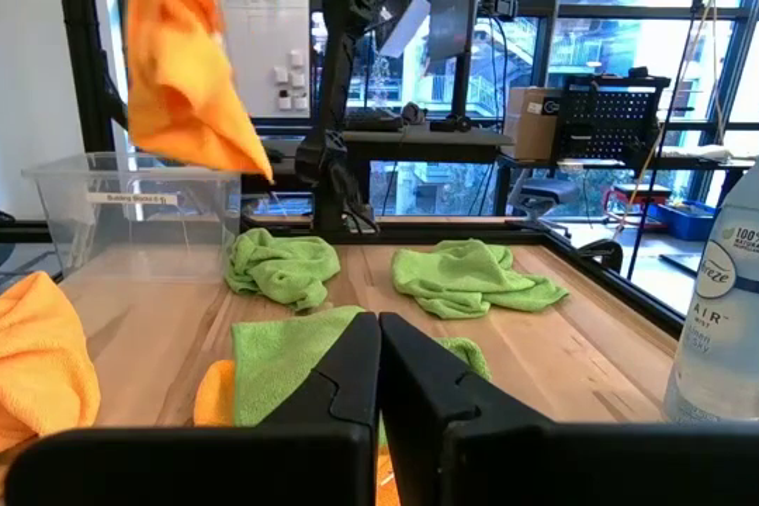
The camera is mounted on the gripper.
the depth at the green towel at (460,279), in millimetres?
about 573 mm
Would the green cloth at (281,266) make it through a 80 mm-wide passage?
no
